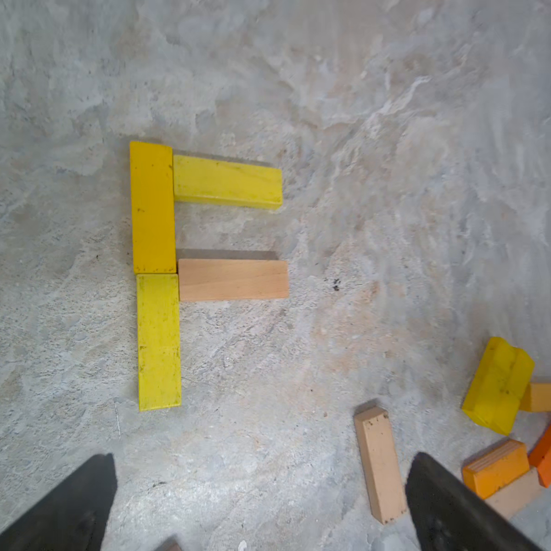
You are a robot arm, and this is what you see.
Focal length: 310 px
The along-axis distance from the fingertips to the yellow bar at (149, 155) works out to 177 mm.
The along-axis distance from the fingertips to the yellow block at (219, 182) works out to 186 mm.
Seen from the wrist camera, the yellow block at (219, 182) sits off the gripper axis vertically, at 49 mm up.
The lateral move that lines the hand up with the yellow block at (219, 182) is 32 mm left.
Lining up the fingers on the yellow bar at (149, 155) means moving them 81 mm left and 68 mm up.
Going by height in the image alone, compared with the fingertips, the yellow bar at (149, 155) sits higher.
